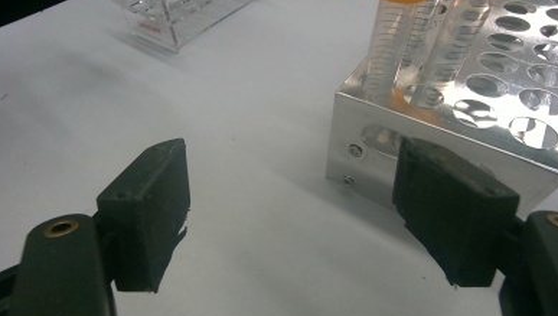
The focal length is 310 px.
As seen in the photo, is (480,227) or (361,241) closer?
(480,227)

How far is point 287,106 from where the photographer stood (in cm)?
26.7

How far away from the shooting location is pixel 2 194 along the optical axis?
0.216 m

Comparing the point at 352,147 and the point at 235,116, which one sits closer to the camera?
the point at 352,147

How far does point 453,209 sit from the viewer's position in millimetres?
80

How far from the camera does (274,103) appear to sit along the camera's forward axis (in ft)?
0.882

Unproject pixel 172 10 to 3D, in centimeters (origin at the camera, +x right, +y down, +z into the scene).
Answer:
(-10.4, -14.3, 30.1)

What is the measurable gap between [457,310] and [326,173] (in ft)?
0.340

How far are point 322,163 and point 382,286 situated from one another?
0.089 m

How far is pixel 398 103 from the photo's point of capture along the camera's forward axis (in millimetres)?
154

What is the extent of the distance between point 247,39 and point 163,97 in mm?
117

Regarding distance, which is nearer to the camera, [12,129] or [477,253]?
[477,253]

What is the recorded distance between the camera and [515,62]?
0.558ft

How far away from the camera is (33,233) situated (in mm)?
64

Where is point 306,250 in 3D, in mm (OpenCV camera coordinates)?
(16, 54, 184)

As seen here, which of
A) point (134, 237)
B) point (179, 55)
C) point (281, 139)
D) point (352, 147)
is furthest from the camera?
point (179, 55)

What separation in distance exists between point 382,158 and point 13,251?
9.03 inches

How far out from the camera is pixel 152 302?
0.547 feet

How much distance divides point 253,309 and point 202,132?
0.141 m

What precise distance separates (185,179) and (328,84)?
0.700 feet

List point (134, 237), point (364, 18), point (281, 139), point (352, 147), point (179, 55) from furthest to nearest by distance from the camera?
point (364, 18), point (179, 55), point (281, 139), point (352, 147), point (134, 237)

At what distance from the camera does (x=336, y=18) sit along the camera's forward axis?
0.361m

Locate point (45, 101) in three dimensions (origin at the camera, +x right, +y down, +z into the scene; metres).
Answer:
(-0.216, -0.052, 0.281)
